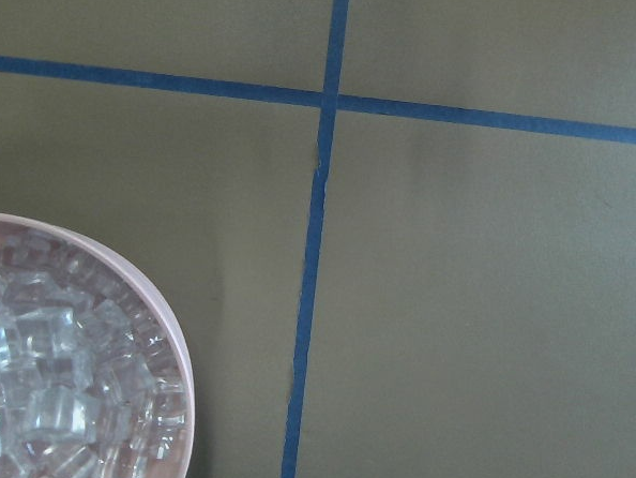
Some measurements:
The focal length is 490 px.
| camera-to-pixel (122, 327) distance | 0.278 m. |
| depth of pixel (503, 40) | 0.325 m. |
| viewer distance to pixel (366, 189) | 0.332 m. |
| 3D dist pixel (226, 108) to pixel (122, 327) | 0.151 m. |
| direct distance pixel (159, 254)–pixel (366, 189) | 0.146 m. |
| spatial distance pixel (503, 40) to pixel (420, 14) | 0.058 m. |
